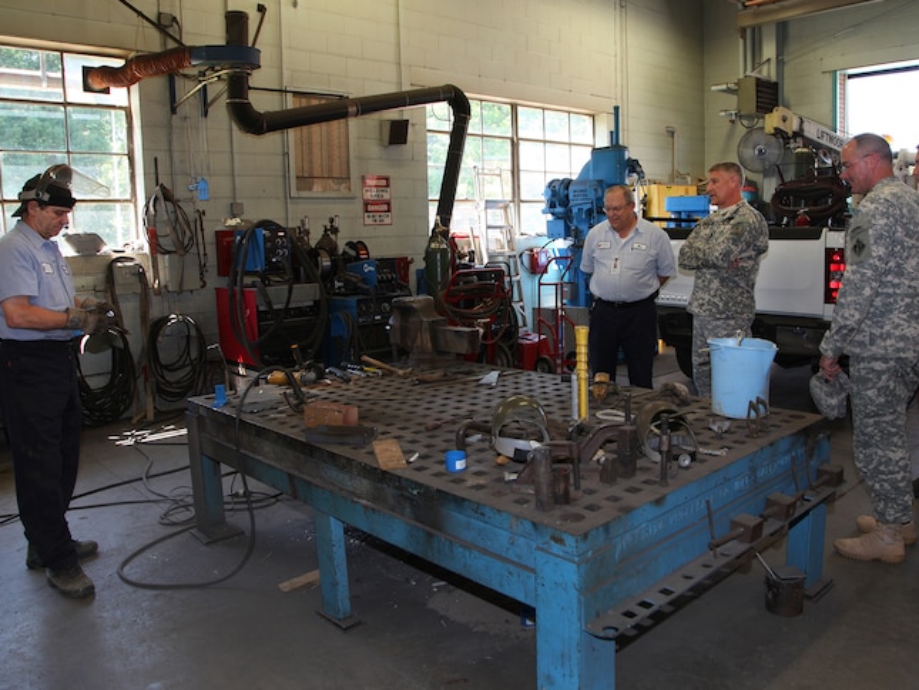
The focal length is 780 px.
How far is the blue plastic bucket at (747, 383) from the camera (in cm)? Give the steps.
Opposite edges: (743, 337), (743, 419)
Real size across the line of sight ≈ 25.3 cm
Size in the image = 419 - 337 = 82 px
Distance = focal length · real size / size in the image = 780 · 25.3 / 82 = 240.7 cm
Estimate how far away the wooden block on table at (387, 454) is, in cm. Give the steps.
Opposite edges: (383, 437), (395, 470)
Real size across the line of sight ≈ 9.2 cm
Size in the image = √((395 - 383)² + (470 - 437)²) = 35 px
Distance = focal length · real size / size in the image = 780 · 9.2 / 35 = 205.0 cm
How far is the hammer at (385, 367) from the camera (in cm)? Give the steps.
Opposite edges: (360, 358), (410, 374)
Real size across the line of sight ≈ 23.1 cm
Size in the image = √((410 - 360)² + (374 - 358)²) = 52 px
Distance = focal length · real size / size in the image = 780 · 23.1 / 52 = 346.5 cm
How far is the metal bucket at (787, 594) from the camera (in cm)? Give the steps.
Opposite edges: (784, 566), (784, 617)
Real size across the line of sight ≈ 16.2 cm
Size in the image = 617 - 566 = 51 px
Distance = focal length · real size / size in the image = 780 · 16.2 / 51 = 247.8 cm
